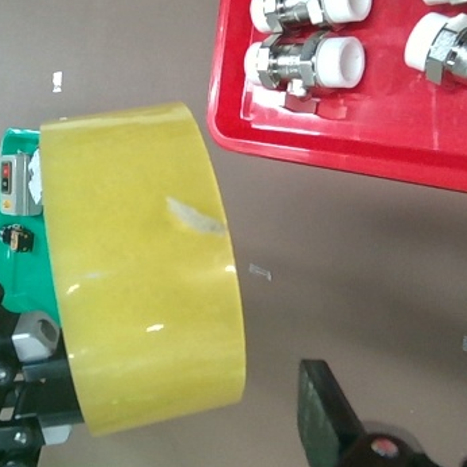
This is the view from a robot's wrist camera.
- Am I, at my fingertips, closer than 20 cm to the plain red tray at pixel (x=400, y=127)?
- no
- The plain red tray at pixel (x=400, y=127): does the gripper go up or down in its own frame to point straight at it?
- up
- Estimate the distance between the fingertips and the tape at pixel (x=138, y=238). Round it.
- 6 cm
